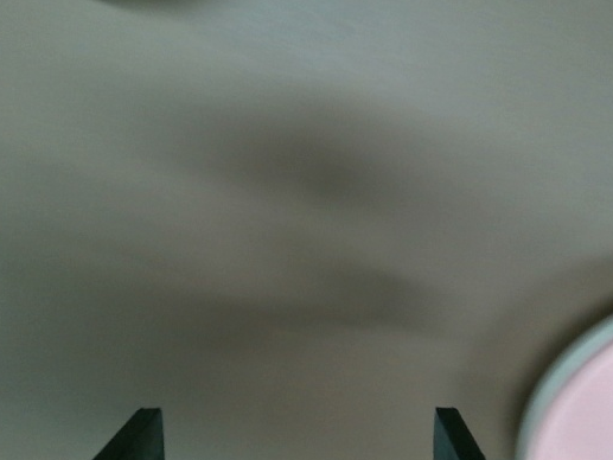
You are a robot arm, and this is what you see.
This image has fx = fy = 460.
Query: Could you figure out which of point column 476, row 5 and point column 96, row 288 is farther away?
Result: Point column 96, row 288
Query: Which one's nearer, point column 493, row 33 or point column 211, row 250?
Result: Point column 493, row 33
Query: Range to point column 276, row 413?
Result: 270 millimetres
